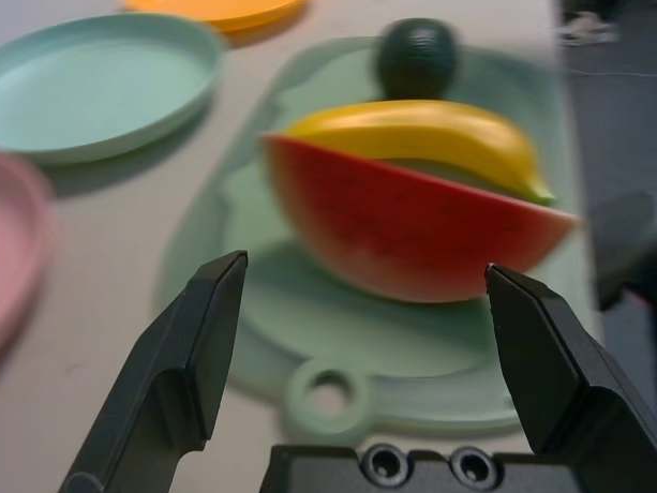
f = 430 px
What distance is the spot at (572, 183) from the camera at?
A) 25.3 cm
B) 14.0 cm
A
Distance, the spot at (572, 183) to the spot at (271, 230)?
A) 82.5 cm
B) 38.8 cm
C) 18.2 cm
C
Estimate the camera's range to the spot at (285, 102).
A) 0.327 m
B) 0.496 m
A
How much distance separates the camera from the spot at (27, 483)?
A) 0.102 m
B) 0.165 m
B
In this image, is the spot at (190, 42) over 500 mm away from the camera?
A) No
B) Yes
A
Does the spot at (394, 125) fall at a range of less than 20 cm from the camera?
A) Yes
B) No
B
